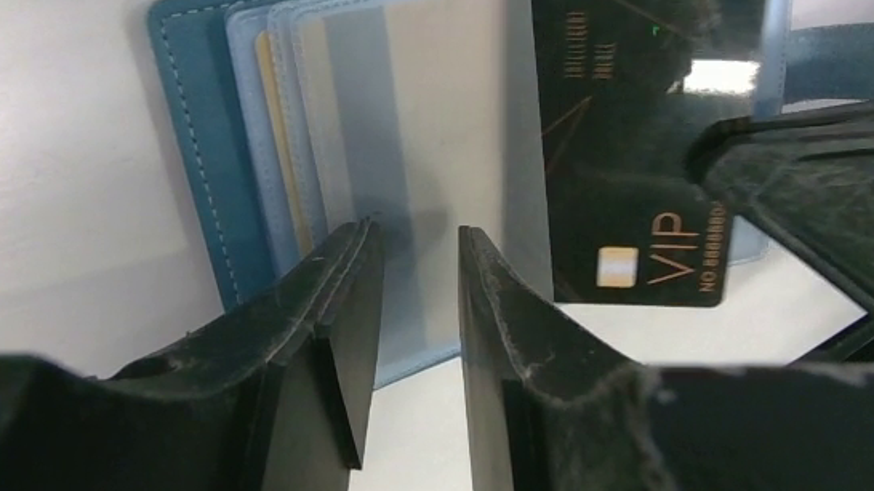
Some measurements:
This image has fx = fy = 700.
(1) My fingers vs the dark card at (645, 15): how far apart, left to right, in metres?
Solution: Right 0.049 metres.
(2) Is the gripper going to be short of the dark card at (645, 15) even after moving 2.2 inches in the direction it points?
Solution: No.
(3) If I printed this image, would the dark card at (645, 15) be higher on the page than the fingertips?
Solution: Yes.
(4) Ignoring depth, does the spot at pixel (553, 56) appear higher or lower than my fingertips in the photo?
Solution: Higher.
